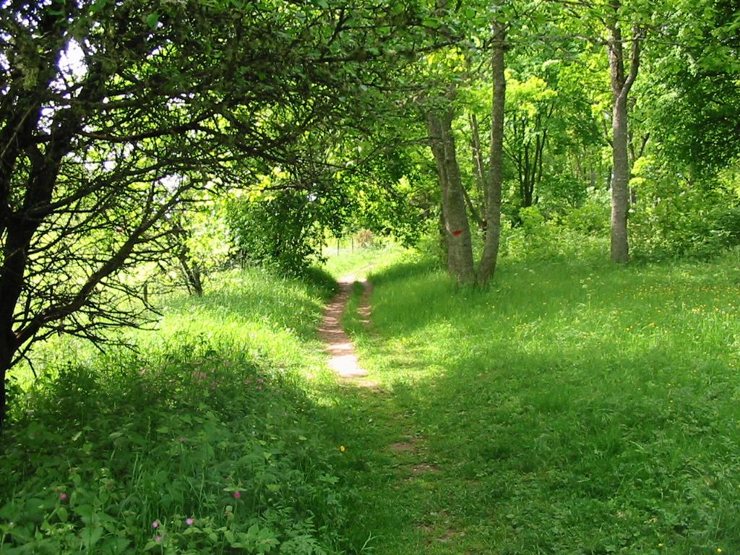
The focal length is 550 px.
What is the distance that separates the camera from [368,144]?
18.5 ft

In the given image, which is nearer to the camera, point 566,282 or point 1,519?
point 1,519

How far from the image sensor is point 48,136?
3988mm

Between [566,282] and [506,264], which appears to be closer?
[566,282]

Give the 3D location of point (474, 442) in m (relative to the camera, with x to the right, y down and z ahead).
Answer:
(1.10, 1.74, 5.86)

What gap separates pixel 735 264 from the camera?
12586 millimetres

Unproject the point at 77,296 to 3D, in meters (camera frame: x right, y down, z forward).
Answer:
(-2.46, 0.16, 4.66)

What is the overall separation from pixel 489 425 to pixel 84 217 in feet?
16.2

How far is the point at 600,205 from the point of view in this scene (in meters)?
22.5

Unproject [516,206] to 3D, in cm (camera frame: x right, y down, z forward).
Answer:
(727, -354, 2756)

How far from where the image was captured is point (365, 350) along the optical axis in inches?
415

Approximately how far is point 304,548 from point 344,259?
33446 millimetres

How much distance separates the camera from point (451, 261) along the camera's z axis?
1445 centimetres

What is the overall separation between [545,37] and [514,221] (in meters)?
20.3

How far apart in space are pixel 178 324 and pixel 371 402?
4.25 meters

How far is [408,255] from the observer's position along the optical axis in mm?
25750

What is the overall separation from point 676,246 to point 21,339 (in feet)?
51.4

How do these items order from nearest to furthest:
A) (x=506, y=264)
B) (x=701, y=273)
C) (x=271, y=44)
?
(x=271, y=44)
(x=701, y=273)
(x=506, y=264)

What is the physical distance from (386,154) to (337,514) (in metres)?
3.91

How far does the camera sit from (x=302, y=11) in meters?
3.91

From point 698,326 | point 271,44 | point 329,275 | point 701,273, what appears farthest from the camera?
point 329,275

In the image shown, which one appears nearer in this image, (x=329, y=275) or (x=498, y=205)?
(x=498, y=205)

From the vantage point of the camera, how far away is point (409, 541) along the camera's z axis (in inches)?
167
